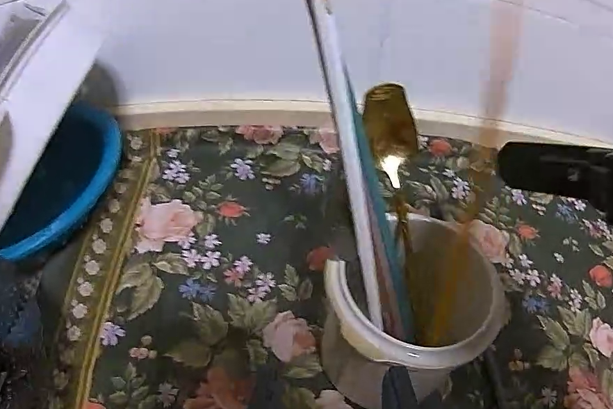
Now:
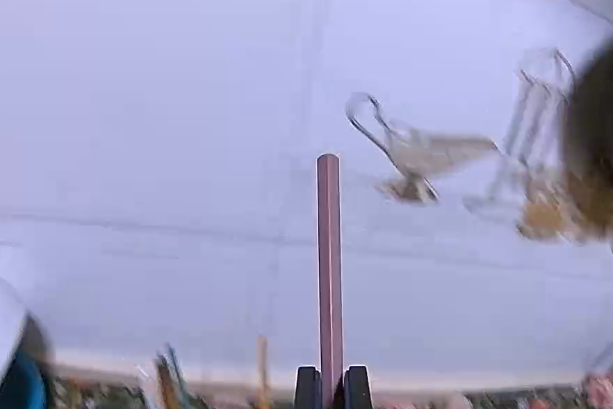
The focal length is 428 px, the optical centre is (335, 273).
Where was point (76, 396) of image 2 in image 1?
[155, 146]
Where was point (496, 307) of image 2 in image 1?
[607, 53]
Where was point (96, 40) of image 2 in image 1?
out of view
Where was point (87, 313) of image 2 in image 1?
[172, 44]
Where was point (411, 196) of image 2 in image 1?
out of view
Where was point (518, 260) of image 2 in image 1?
out of view
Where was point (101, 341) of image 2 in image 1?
[187, 77]
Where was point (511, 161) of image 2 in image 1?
out of view
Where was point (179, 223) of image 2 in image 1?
out of view
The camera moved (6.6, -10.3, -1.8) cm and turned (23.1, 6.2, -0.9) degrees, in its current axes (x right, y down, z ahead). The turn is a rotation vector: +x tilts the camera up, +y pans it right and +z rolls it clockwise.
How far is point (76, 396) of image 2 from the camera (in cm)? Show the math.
Same point in image 1: (155, 146)
Lens distortion: too large to triangulate
Depth ≈ 37.7 cm
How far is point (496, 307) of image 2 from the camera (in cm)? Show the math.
Same point in image 1: (607, 53)
Lens distortion: too large to triangulate
Depth ≈ 43.2 cm
